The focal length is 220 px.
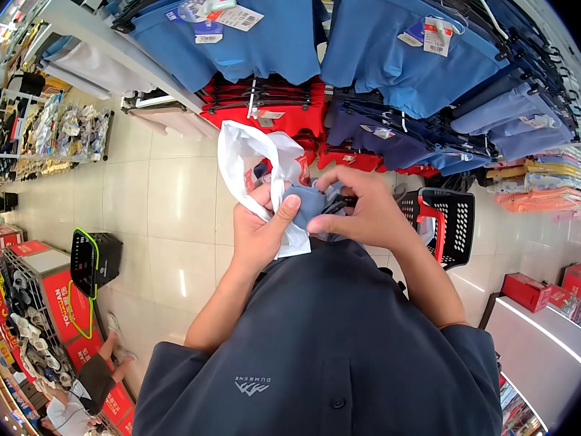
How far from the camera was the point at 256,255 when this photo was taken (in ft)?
0.89

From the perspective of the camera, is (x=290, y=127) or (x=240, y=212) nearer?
(x=240, y=212)

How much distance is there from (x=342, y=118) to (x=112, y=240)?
176.7 cm

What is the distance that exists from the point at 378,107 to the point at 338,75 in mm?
175

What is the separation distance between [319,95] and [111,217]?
188.0 centimetres

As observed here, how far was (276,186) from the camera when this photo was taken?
27.2cm

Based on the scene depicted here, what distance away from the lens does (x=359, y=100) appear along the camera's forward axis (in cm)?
51.5

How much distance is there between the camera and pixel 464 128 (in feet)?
1.42

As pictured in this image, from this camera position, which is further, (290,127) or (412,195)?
(412,195)

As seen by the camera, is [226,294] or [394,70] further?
[394,70]

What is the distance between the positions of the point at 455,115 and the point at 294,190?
527 millimetres

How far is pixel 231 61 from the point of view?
329mm

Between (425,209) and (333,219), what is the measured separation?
2.124ft

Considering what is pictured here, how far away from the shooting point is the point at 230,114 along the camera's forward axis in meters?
0.60

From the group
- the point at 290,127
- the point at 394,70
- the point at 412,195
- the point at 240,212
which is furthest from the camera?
the point at 412,195

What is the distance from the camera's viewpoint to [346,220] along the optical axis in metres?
0.25

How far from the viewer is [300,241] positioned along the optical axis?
13.33 inches

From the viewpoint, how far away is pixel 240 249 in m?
0.28

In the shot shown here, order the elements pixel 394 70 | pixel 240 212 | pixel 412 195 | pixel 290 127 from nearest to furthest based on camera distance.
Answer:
pixel 240 212, pixel 394 70, pixel 290 127, pixel 412 195

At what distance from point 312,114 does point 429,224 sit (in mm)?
883

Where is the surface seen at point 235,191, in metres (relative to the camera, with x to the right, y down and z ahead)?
(-0.068, -0.032, 0.269)

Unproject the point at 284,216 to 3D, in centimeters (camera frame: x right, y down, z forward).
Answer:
(-0.8, -0.2, 27.2)

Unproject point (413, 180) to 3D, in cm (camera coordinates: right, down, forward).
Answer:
(82.9, -25.0, 132.6)
